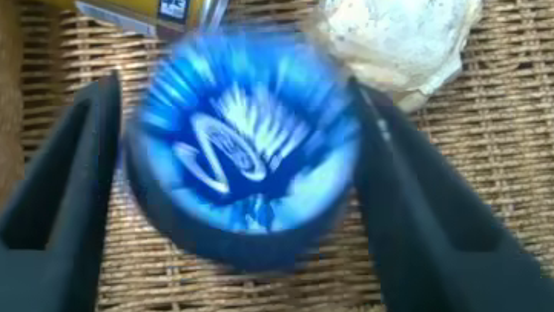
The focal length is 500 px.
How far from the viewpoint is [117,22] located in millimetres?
180

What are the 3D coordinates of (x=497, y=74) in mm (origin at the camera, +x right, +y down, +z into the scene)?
(96, -36, 236)

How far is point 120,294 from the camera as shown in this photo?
20.5 cm

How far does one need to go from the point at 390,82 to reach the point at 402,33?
1.8 centimetres

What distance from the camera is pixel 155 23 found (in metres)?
0.173

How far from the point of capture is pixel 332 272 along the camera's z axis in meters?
0.218

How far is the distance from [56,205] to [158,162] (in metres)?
0.027

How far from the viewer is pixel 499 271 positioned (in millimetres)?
94

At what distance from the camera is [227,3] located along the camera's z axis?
8.87 inches

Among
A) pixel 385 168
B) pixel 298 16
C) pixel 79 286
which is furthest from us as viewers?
pixel 298 16

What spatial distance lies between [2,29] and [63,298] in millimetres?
152

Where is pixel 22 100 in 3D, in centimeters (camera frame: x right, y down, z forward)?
(-11.0, -2.3, 20.0)

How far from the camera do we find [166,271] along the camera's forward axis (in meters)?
0.209

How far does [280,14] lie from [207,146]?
0.128 m

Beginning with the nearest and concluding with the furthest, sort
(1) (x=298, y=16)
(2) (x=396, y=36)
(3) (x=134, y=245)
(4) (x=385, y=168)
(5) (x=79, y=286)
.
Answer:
(5) (x=79, y=286) < (4) (x=385, y=168) < (2) (x=396, y=36) < (3) (x=134, y=245) < (1) (x=298, y=16)

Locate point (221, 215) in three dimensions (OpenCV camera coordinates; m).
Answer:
(-0.013, 0.014, 0.115)

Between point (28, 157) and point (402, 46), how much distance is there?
15.8 centimetres

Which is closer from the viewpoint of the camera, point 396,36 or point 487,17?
point 396,36

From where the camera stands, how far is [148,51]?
0.218 metres

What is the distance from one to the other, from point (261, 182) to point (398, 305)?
0.038m

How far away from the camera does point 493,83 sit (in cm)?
23.4

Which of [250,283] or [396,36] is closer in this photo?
[396,36]

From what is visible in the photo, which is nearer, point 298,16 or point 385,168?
point 385,168
